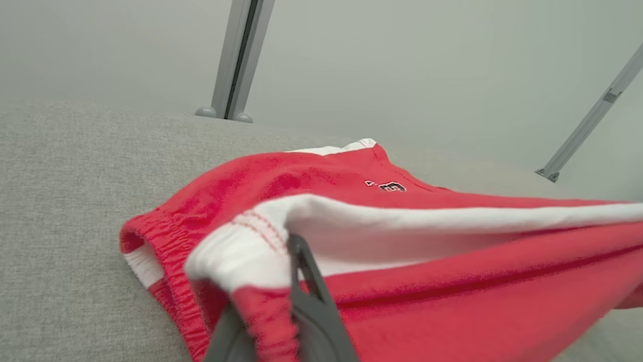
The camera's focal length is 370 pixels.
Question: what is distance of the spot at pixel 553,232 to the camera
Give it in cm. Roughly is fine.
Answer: 17 centimetres.

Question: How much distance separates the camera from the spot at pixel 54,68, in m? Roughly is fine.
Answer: 0.56 metres.

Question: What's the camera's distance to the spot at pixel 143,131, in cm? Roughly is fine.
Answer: 31 centimetres.

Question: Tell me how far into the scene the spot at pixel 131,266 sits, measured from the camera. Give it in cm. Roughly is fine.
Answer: 17 centimetres.

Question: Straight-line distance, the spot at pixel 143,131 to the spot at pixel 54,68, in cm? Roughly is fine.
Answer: 40 centimetres.

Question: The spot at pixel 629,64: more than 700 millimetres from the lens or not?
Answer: Yep.

